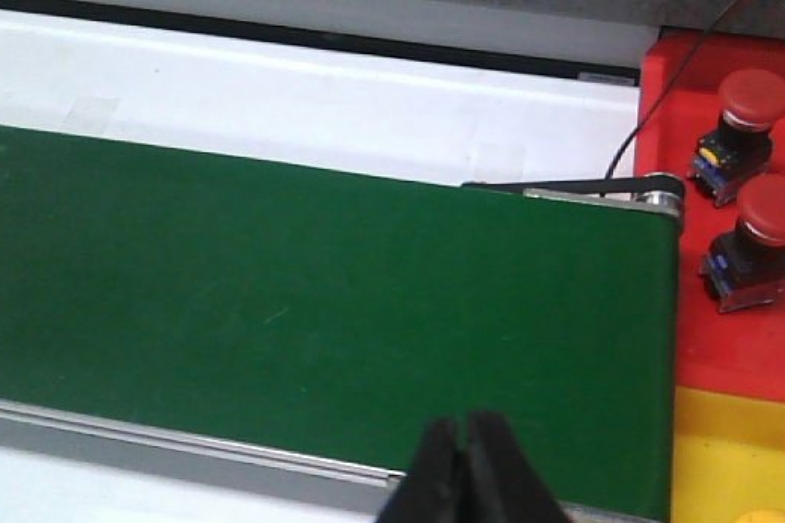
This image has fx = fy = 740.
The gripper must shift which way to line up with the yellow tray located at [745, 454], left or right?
For the yellow tray located at [745, 454], it's right.
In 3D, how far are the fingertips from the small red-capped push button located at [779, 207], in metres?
The fingertips are 0.288 m from the small red-capped push button located at [779, 207].
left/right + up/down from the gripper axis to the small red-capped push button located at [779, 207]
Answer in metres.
The in-plane displacement from the gripper axis to the small red-capped push button located at [779, 207] amounts to 0.148 m to the right and 0.024 m down.
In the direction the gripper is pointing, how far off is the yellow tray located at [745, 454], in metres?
About 0.214 m along the axis.
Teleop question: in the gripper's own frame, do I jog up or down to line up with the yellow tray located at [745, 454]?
In the gripper frame, pointing straight at the yellow tray located at [745, 454] requires the gripper to move down.
